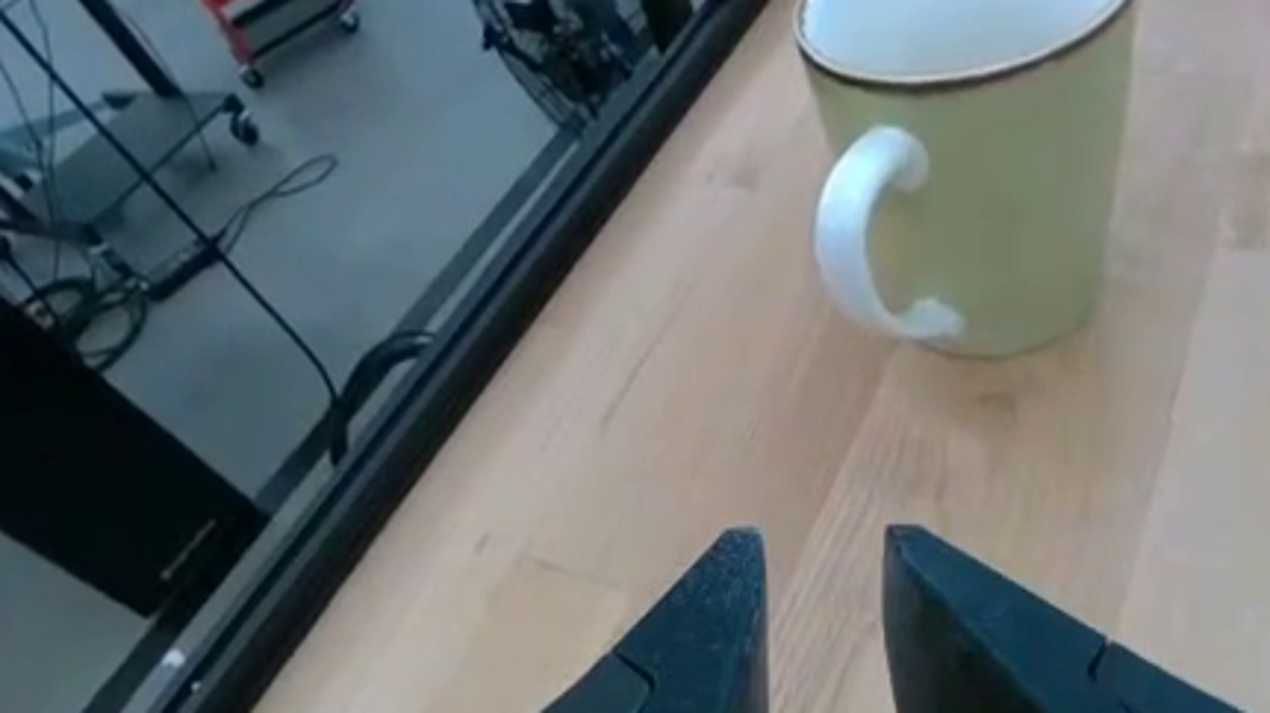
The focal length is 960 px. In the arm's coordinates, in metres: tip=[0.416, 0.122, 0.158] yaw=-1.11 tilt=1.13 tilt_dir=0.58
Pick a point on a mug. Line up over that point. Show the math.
Mug: at (973, 116)
Where the gripper would land: below the picture
Gap right in the picture ~ 0.043 m
Gap up in the picture ~ 0.158 m
Picture right, in the arm's axes = (cos(yaw), sin(yaw)) = (cos(-1.11), sin(-1.11)) = (0.445, -0.896)
Picture up, in the arm's axes = (-sin(yaw), cos(yaw)) = (0.896, 0.445)
Move = gap right * picture right + gap up * picture up = 0.043 * (0.445, -0.896) + 0.158 * (0.896, 0.445) = (0.161, 0.032) m
Goal = tip + move = (0.416, 0.122) + (0.161, 0.032) = (0.577, 0.154) m
Length of the move = sqrt(0.161**2 + 0.032**2) = 0.164 m
Lined up before moving (within 0.02 m)? 0.164 >= 0.02, so no
